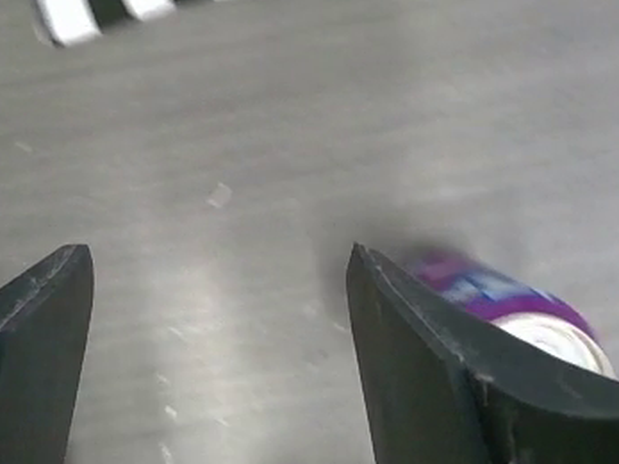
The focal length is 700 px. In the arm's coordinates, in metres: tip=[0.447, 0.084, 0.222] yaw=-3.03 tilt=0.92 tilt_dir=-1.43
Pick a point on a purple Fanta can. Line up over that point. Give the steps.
Purple Fanta can: pixel (496, 298)
Where the gripper would land: (238, 230)
Error right in the picture ~ 0.095 m
Error up in the picture ~ -0.022 m
Picture right, in the arm's axes = (cos(yaw), sin(yaw)) = (cos(-3.03), sin(-3.03)) = (-0.994, -0.111)
Picture up, in the arm's axes = (-sin(yaw), cos(yaw)) = (0.111, -0.994)
Move = error right * picture right + error up * picture up = 0.095 * (-0.994, -0.111) + (-0.022) * (0.111, -0.994) = (-0.097, 0.011) m
New position = tip + move = (0.447, 0.084) + (-0.097, 0.011) = (0.350, 0.095) m
Distance to move = sqrt((-0.097)**2 + 0.011**2) = 0.098 m
Lined up before the move (within 0.02 m)? 0.098 >= 0.02, so no
